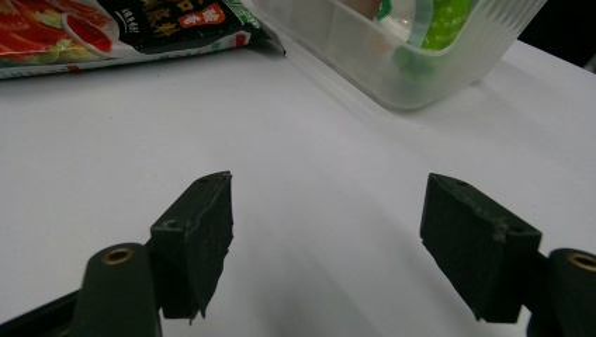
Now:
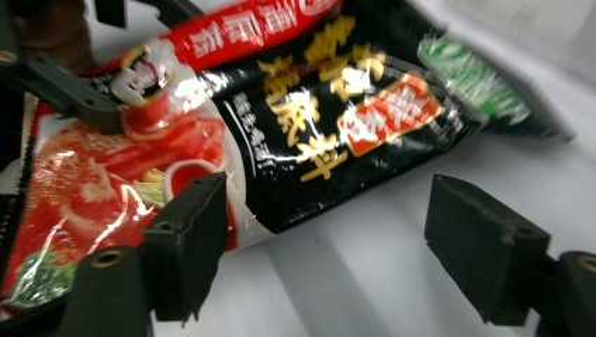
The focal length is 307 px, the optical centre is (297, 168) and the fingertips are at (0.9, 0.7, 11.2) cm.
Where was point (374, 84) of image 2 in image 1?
[199, 7]
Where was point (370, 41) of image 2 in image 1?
out of view
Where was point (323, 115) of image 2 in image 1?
[171, 15]
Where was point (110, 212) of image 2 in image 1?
[15, 22]
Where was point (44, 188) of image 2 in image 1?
out of view
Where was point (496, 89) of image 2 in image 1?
[248, 15]
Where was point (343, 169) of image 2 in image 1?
[177, 33]
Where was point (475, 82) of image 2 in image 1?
[239, 9]
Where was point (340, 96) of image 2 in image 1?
[181, 8]
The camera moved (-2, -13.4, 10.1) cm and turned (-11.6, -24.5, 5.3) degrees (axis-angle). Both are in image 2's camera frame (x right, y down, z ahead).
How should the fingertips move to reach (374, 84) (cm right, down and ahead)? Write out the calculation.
Match in image 1: (199, 7)
Lens distortion: small
Without the rotation = (199, 7) rotated by (11.6, 24.5, -5.3) degrees = (311, -66)
Disparity in y = -66 − 84 = -150 px
Pixels from centre = -66 − 168 = -234 px
Depth = (focal length × move down − pixels from centre × move ahead) ÷ disparity = (307 × (-13.4) − (-234) × 10.1) ÷ (-150) = (-4113.8 − (-2363.4)) ÷ (-150) = -1750.4 ÷ (-150) = 11.7 cm
Right of the camera = (x − centre x) × depth ÷ focal length = (374 − 297) × 11.7 ÷ 307 = 2.9 cm
Down from the camera = (y − centre y) × depth ÷ focal length = (84 − 168) × 11.7 ÷ 307 = -3.2 cm
Offset = (right, down, depth) − fingertips = (2.9, -3.2, 11.7) − (0.9, 0.7, 11.2) = (2.0, -3.9, 0.5) cm
Between the fingers? no
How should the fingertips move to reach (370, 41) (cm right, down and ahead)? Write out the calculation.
Match in image 1: out of view, so can't triangulate
Depth by eye ≈ 12.4 cm
Right of the camera = (x − centre x) × depth ÷ focal length = (370 − 297) × 12.4 ÷ 307 = 2.9 cm
Down from the camera = (y − centre y) × depth ÷ focal length = (41 − 168) × 12.4 ÷ 307 = -5.1 cm
Offset = (right, down, depth) − fingertips = (2.9, -5.1, 12.4) − (0.9, 0.7, 11.2) = (2.0, -5.8, 1.2) cm
Between the fingers? no
